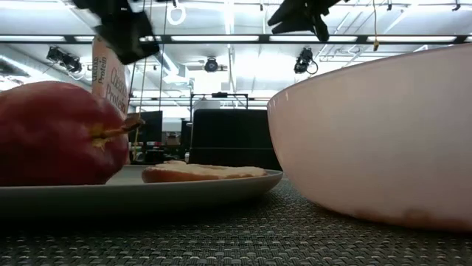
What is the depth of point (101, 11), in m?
0.187
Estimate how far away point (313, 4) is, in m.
0.434
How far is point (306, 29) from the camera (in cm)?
46.5
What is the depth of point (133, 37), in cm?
23.3
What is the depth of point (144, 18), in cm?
26.7
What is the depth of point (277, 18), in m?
0.445
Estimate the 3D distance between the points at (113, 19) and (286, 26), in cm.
31.9
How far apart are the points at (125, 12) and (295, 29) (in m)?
0.316
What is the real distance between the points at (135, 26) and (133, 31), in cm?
1.4
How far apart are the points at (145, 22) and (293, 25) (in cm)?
29.9
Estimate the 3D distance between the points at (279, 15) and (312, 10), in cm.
7.0
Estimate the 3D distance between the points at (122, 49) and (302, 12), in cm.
37.4
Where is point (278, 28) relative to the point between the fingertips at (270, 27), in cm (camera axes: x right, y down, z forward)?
1.6, 0.0, 0.3
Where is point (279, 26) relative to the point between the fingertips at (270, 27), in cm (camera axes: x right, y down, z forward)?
1.8, -0.3, 0.4
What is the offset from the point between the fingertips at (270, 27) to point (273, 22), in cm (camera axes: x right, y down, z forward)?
0.4, -0.1, -1.9
